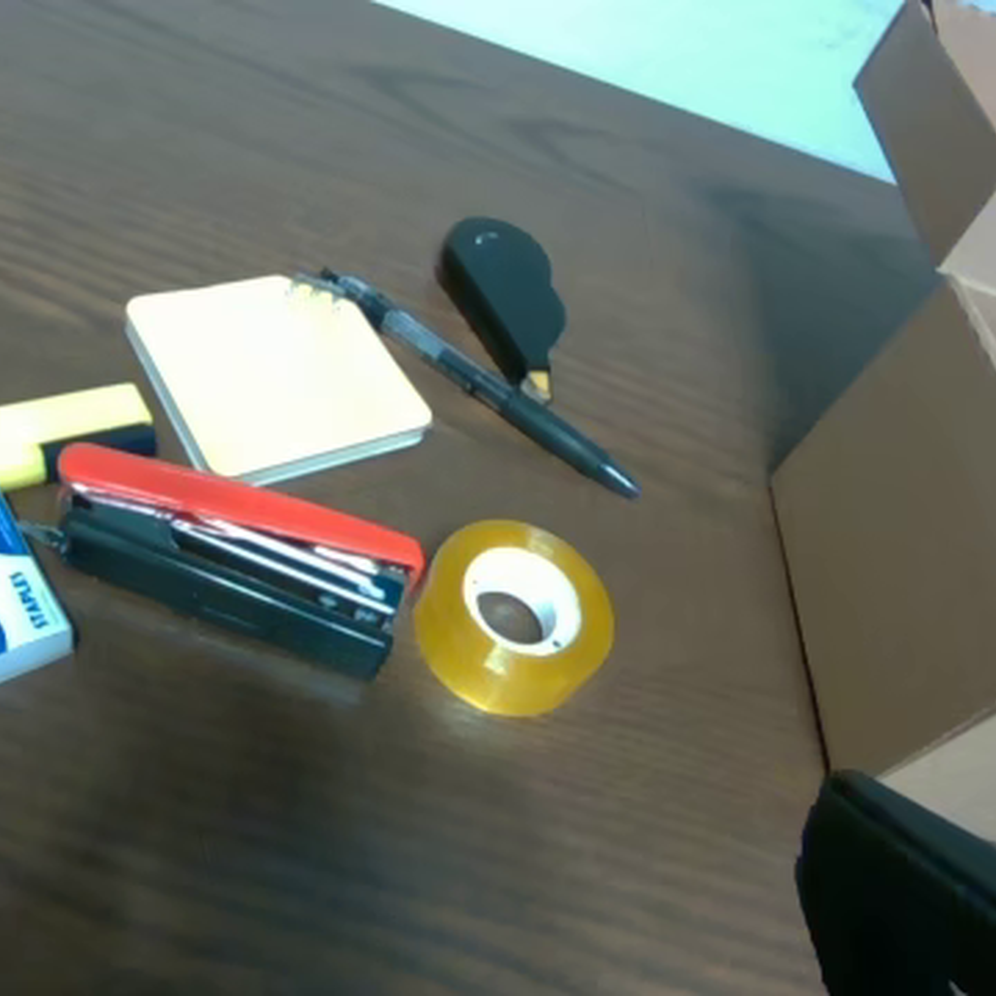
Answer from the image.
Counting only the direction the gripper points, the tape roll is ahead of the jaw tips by 6in.
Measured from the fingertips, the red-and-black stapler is 6in away.
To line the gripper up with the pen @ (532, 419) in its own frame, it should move 2in right and 2in down.
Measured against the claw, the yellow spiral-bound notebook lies left.
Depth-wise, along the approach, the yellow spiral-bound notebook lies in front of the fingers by 8in.
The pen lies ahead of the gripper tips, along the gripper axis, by 9in.
